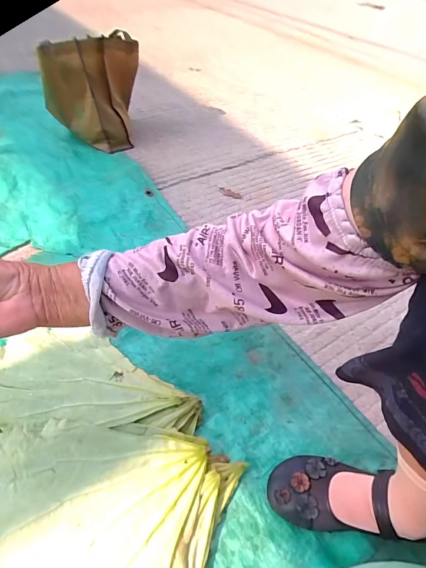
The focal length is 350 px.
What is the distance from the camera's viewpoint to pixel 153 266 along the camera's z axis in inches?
12.39

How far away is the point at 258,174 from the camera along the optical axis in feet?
3.51

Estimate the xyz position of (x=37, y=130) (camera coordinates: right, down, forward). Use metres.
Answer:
(-0.577, -0.505, 1.139)

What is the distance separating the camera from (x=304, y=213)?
0.25 m

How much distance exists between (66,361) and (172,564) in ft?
1.04

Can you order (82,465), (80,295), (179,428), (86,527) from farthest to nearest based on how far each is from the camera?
(179,428) → (82,465) → (86,527) → (80,295)

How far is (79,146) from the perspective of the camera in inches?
42.53

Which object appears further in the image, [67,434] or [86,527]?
[67,434]

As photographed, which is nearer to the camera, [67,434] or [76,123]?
[67,434]

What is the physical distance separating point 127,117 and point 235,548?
114.9 centimetres

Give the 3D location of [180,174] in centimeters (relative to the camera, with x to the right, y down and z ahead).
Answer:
(-9.5, -31.9, 101.0)

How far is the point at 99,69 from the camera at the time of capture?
3.239 ft

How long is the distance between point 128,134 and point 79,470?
3.231 feet

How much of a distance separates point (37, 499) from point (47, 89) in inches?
40.25

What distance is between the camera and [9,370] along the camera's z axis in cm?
53.4

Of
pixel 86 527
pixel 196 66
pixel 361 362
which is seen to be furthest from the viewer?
pixel 196 66

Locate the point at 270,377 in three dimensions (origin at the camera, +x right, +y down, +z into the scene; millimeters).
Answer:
(98, 159, 586)

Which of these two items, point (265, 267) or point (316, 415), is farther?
point (316, 415)

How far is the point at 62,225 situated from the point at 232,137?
0.69 metres

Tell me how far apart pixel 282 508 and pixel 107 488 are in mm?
223

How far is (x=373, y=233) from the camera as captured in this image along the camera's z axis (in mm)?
206

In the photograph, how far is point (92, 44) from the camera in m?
0.94

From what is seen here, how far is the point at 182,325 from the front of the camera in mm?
324
